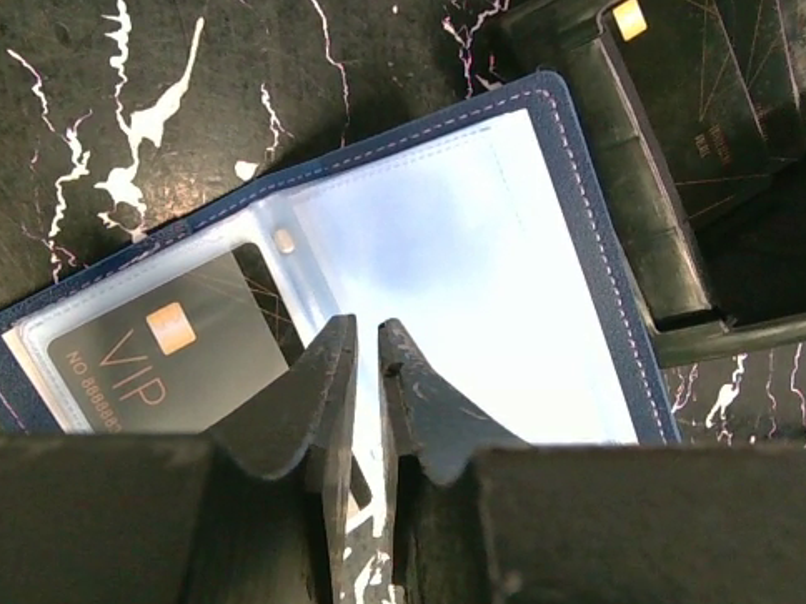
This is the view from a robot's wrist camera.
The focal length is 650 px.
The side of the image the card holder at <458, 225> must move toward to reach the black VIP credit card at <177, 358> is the left.
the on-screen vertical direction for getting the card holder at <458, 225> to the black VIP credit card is down
